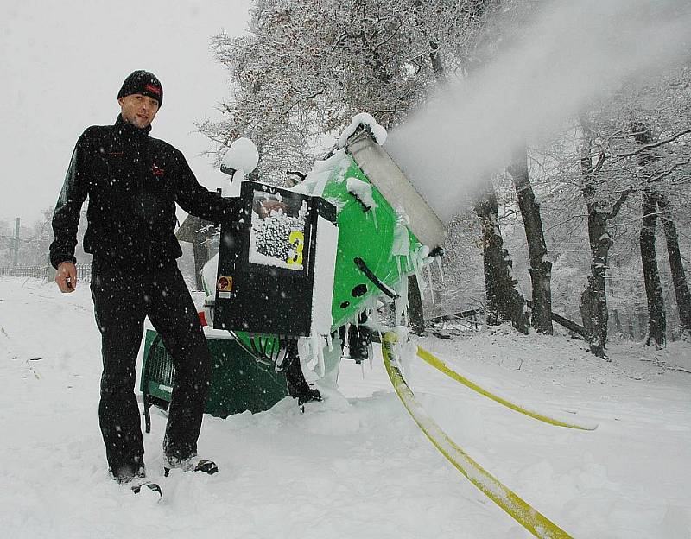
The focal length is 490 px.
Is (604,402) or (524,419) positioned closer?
(524,419)

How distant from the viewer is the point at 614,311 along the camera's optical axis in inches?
1388

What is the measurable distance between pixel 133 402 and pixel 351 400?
1305 millimetres

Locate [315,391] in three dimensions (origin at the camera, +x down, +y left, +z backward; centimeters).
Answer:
(67, 16, -266)

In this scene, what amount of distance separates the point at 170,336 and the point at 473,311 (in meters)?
14.9

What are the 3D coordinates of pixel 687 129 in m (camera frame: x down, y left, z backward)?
(-2.08, -5.10, -7.28)

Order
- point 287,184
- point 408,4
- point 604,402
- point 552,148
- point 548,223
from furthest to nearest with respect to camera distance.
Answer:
point 548,223
point 552,148
point 408,4
point 604,402
point 287,184

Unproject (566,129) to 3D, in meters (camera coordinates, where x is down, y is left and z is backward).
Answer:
(-2.92, -4.59, -10.13)

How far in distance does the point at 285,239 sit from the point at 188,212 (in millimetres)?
528

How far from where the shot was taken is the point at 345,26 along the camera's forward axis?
8914 millimetres

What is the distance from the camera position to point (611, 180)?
898 cm

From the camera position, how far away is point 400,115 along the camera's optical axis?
9742 millimetres

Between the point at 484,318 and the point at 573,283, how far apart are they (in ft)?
45.4

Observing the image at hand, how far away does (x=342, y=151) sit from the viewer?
8.06 ft

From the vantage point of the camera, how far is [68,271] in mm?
1897

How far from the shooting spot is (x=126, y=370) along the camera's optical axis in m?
1.91

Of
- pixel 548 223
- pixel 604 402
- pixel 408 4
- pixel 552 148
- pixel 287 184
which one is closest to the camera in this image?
pixel 287 184

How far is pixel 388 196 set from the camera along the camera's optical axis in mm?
2273

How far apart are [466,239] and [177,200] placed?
12.2 metres

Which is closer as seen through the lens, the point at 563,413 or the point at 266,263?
the point at 266,263

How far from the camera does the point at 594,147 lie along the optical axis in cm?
895

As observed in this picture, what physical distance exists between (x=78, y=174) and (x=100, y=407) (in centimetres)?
93
